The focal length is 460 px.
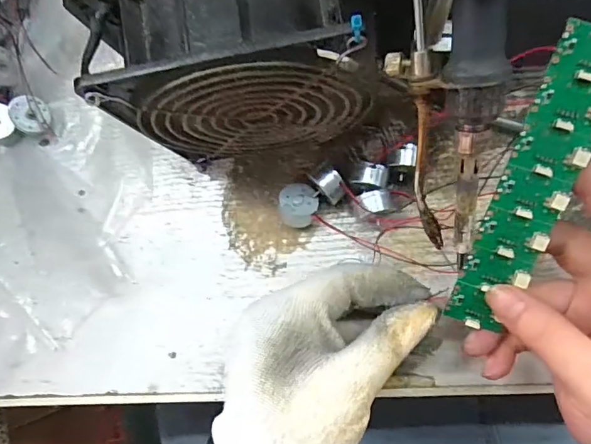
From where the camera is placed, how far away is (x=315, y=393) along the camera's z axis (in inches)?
7.72

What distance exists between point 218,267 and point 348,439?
141mm

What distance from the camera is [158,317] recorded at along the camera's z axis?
301mm

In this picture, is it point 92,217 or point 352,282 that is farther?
point 92,217

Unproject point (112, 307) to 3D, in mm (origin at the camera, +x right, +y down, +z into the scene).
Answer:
(-119, 58, 306)

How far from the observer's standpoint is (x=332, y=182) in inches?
10.72

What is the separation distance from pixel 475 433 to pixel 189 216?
282 mm

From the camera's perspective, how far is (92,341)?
305mm

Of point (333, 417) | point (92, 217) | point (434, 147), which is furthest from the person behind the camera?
point (92, 217)

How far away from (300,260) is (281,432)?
118 mm

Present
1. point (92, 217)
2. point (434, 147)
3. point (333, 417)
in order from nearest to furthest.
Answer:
point (333, 417) → point (434, 147) → point (92, 217)

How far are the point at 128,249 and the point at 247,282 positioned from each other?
0.083 m

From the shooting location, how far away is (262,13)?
0.614 feet

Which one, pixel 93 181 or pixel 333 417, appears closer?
pixel 333 417

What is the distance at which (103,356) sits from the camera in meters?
0.302

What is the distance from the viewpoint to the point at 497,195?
0.692ft

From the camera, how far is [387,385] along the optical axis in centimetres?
26.8

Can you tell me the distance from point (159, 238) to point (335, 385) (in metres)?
0.165

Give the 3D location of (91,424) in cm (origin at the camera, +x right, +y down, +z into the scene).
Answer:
(-24.1, 24.3, 54.2)

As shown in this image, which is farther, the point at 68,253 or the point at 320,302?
the point at 68,253

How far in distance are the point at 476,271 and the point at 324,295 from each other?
0.076 meters

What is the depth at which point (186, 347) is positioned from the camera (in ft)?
0.962

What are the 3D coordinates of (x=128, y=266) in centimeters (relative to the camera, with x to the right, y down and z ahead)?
(-10.8, 3.1, 30.9)
